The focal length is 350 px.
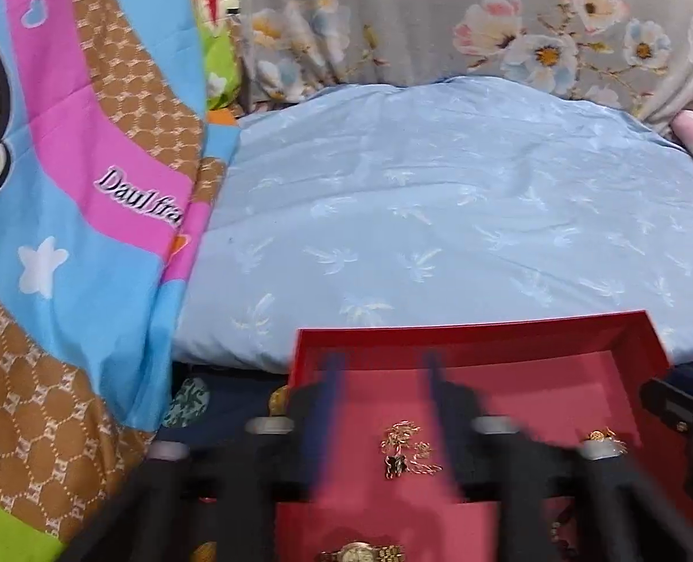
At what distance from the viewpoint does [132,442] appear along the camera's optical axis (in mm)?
223

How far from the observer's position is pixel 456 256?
320 mm

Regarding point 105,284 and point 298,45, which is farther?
point 298,45

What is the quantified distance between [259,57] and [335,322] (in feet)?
2.724

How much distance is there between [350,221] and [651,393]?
31.0 cm

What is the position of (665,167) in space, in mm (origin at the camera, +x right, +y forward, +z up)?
(738, 539, 263)

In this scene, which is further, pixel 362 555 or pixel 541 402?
pixel 541 402

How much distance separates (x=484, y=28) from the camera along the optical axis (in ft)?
2.192

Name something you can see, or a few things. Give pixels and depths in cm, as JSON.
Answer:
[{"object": "gold watch", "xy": [362, 559], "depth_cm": 14.2}]

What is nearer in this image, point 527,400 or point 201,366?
point 527,400

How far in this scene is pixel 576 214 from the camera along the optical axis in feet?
1.214

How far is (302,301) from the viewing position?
28.4 cm

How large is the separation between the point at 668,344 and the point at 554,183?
309 millimetres

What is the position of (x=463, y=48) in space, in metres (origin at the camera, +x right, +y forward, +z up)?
(0.286, 0.726, 0.598)

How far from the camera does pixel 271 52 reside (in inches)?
30.96

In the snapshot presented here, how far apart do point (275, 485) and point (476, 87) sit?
3.101ft

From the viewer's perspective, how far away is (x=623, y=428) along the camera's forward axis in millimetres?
173

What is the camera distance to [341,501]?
0.178 metres
